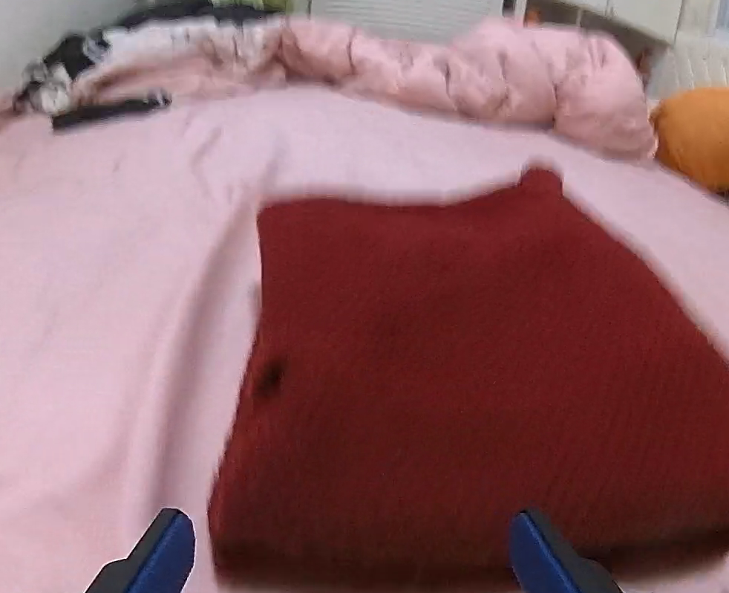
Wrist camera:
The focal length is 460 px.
Query: What's the z-distance of the pink bed sheet at (2, 361) from the camera, in millimetres?
Result: ~228mm.
Query: If you measured from the camera, how much farther would the bunched pink duvet at (462, 79) be than the dark red knit sweater at (470, 391), in millimetres?
Result: ~608mm.
Query: I'd like to know the distance between the dark red knit sweater at (470, 391) and the pink bed sheet at (2, 361). Measure in millimetres.
Result: ~282mm.
Query: Is it pixel (126, 27) or pixel (0, 501) that's closer to the camera?
Result: Pixel (0, 501).
Query: Measure how far the bunched pink duvet at (462, 79) and pixel (70, 371) are from each other. Measure in millimetres.
Result: ~797mm.
Query: Which is nearest the camera out of pixel (53, 423) and pixel (437, 201)?
Result: Pixel (53, 423).
Query: Where along the depth axis is pixel (171, 451), counting from the camera, in millimetres?
Result: ~190mm.
